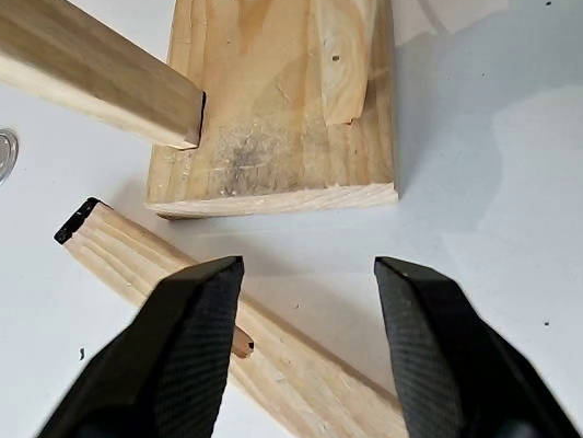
The scene depth at the spot at pixel (352, 111) is 152 mm.
The estimated depth of the spot at pixel (95, 219) from the camera is 199 mm.
The camera sees the spot at pixel (382, 48) at a depth of 165 mm.
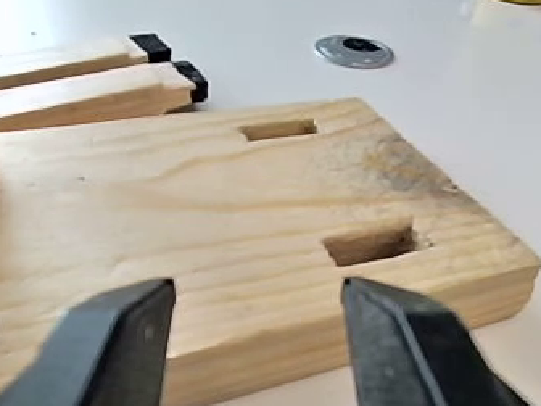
The scene depth at the spot at pixel (81, 221) is 156 mm.
The estimated depth of the spot at pixel (166, 142) from the camera is 197 mm.
The camera sees the spot at pixel (356, 184) at a depth of 184 mm.
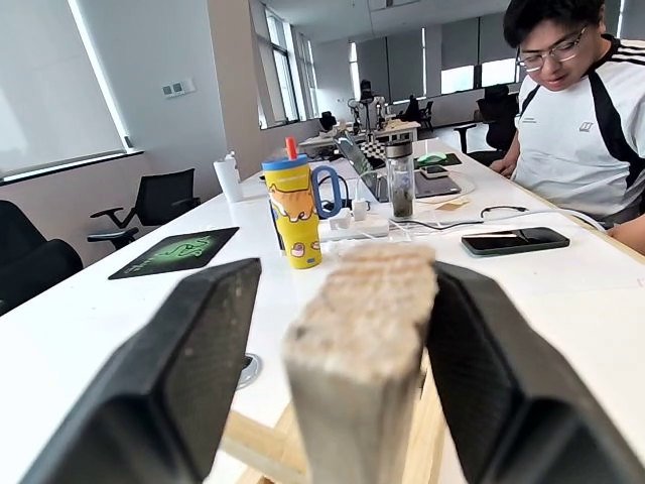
The scene depth at the spot at pixel (362, 418) is 65 mm.
The estimated depth of the spot at pixel (167, 301) from the camera is 69 mm.
The camera sees the spot at pixel (362, 409) at a depth of 63 mm.
